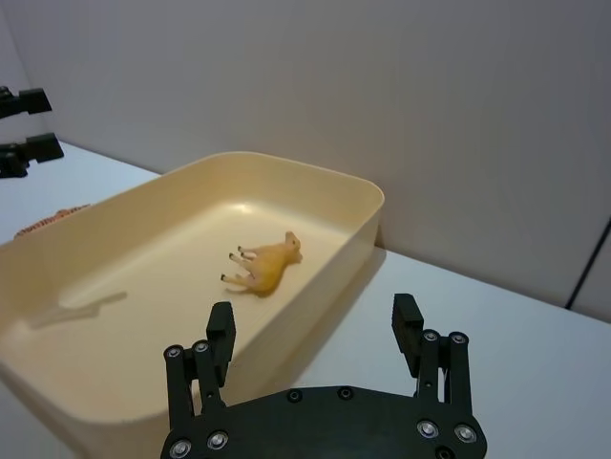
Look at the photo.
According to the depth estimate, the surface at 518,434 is 0.273 m from the camera.
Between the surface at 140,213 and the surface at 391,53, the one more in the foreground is the surface at 391,53.
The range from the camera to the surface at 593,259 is 0.357 m.
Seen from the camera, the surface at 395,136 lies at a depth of 0.404 m.
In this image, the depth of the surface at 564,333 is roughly 0.354 m.
